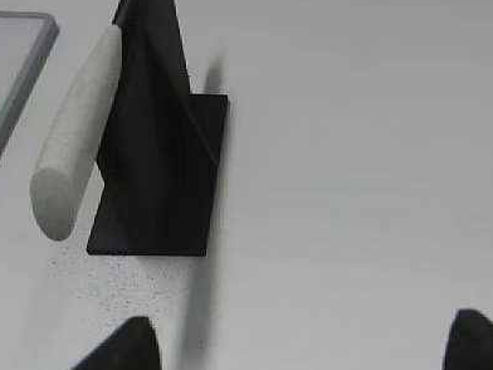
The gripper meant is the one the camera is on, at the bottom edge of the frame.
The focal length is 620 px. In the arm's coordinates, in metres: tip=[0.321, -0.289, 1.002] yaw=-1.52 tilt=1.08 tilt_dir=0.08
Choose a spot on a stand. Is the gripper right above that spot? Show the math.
Stand: at (165, 145)
Going straight down, the gripper lands: below the image
Error right in the image ≈ -0.098 m
Error up in the image ≈ 0.242 m
Image right, in the arm's axes = (cos(yaw), sin(yaw)) = (cos(-1.52), sin(-1.52)) = (0.051, -0.999)
Image up, in the arm's axes = (-sin(yaw), cos(yaw)) = (0.999, 0.051)
Move = error right * image right + error up * image up = -0.098 * (0.051, -0.999) + 0.242 * (0.999, 0.051) = (0.237, 0.110) m
New position = tip + move = (0.321, -0.289) + (0.237, 0.110) = (0.558, -0.179) m
Distance to move = sqrt(0.237^2 + 0.110^2) = 0.261 m
Lined up (within 0.02 m)? 0.261 >= 0.02, so no
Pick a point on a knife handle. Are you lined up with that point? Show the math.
Knife handle: at (76, 132)
Going straight down, the gripper lands: below the image
Error right in the image ≈ -0.102 m
Error up in the image ≈ 0.148 m
Image right, in the arm's axes = (cos(yaw), sin(yaw)) = (cos(-1.52), sin(-1.52)) = (0.051, -0.999)
Image up, in the arm's axes = (-sin(yaw), cos(yaw)) = (0.999, 0.051)
Move = error right * image right + error up * image up = -0.102 * (0.051, -0.999) + 0.148 * (0.999, 0.051) = (0.143, 0.109) m
New position = tip + move = (0.321, -0.289) + (0.143, 0.109) = (0.464, -0.180) m
Distance to move = sqrt(0.143^2 + 0.109^2) = 0.180 m
Lined up (within 0.02 m)? 0.180 >= 0.02, so no
